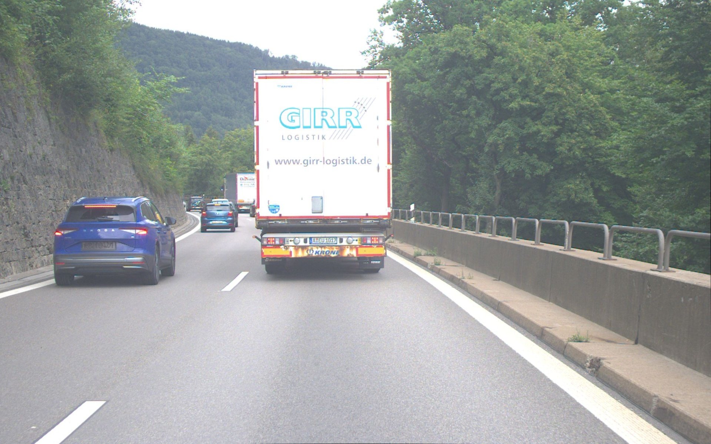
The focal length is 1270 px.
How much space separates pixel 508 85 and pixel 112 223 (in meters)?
34.5

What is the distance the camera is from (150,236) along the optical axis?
2152cm

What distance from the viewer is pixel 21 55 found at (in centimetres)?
2983

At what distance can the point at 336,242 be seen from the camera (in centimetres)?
2331

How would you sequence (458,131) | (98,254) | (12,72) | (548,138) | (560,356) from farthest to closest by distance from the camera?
(458,131) > (548,138) > (12,72) > (98,254) > (560,356)

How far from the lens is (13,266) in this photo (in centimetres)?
2462

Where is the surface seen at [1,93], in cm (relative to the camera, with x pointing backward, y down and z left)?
(-2732, -267, 757)

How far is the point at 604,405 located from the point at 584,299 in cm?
599

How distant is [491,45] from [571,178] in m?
6.67

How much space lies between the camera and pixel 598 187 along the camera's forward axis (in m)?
54.8

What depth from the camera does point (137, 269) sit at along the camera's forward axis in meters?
21.4

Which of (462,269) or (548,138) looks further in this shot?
(548,138)

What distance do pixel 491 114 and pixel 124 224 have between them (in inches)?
1375

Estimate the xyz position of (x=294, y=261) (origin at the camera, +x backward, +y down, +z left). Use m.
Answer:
(-25.35, 0.88, 1.18)

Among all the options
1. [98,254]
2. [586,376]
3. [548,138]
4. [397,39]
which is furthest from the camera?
[397,39]

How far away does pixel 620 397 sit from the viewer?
9.69 m

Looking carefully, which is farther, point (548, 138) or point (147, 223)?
point (548, 138)

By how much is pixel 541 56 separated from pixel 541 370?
1706 inches

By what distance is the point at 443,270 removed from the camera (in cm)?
2707

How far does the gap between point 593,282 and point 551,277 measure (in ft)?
9.51

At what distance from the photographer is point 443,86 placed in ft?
215

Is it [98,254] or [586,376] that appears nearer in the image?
[586,376]

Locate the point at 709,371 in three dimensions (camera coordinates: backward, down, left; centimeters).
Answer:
(-1009, 122, -284)
